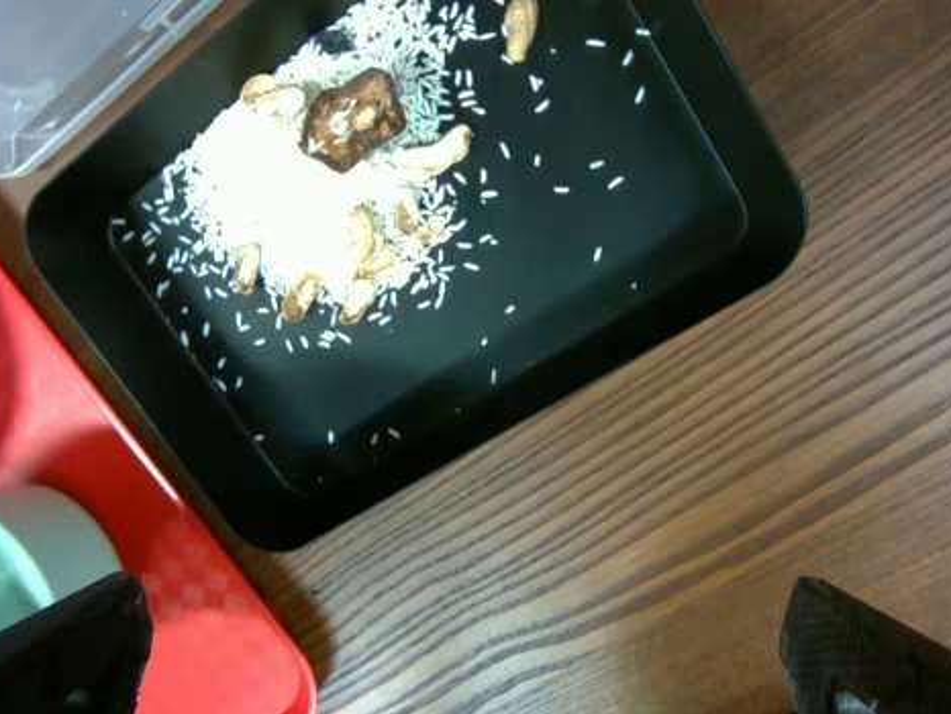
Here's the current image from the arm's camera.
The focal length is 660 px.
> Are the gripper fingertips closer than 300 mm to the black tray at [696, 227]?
yep
